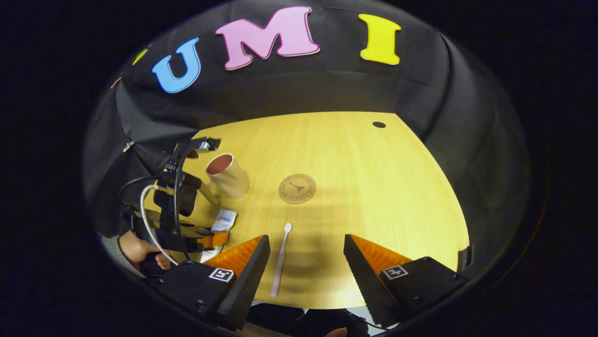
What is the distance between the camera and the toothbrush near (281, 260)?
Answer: 228 mm
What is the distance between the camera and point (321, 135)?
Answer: 500 mm
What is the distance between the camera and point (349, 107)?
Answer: 585 mm
